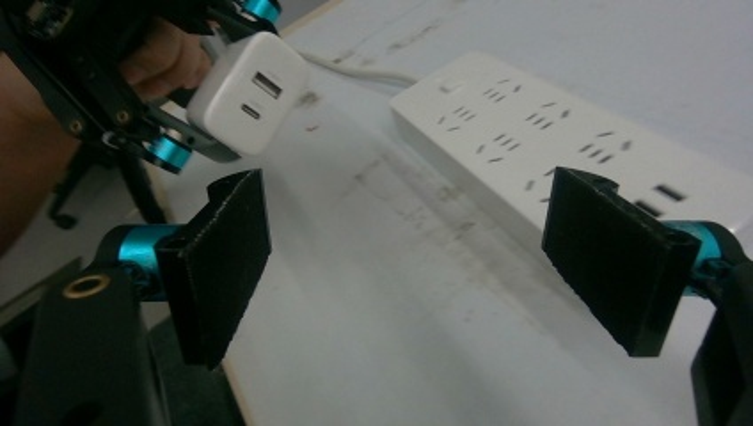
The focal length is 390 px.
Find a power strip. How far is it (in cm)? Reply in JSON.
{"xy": [551, 149], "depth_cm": 21.8}
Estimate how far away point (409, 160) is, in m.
0.29
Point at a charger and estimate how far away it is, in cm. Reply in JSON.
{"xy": [249, 87], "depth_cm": 16.4}
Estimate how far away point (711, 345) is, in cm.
6.8
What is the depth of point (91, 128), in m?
0.17
